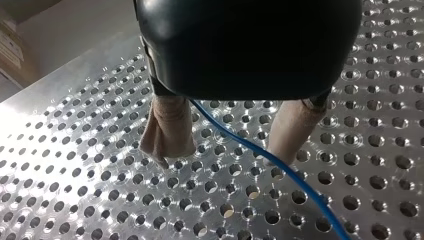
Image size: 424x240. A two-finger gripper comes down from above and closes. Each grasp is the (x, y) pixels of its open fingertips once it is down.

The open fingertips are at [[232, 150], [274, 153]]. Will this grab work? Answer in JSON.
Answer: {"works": false, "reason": "slips"}

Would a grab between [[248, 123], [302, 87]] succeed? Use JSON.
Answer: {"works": false, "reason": "misses"}

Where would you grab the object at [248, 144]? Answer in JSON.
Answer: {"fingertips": [[232, 162], [266, 137]]}

